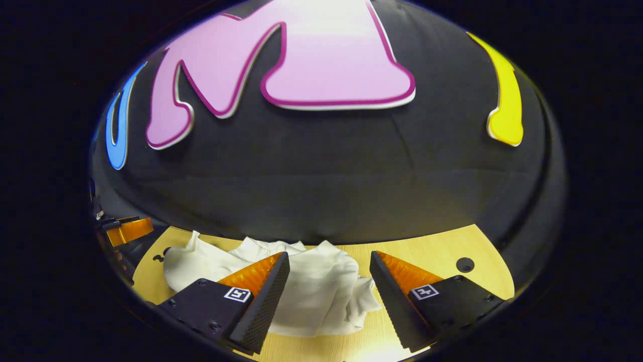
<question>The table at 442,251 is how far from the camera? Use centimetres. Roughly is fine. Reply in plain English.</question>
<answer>Along the camera's viewing axis, the table at 442,251 is 28 centimetres out.</answer>
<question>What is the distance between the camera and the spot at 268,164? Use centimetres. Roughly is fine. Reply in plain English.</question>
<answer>In this image, the depth of the spot at 268,164 is roughly 19 centimetres.</answer>
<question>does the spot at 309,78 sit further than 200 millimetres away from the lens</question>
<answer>No.</answer>
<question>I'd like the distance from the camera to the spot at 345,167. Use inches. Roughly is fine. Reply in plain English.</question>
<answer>In this image, the depth of the spot at 345,167 is roughly 8 inches.</answer>
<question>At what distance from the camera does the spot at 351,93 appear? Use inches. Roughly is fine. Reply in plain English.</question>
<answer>The distance between the lens and the spot at 351,93 is 5 inches.</answer>
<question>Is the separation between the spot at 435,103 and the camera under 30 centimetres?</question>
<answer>Yes.</answer>
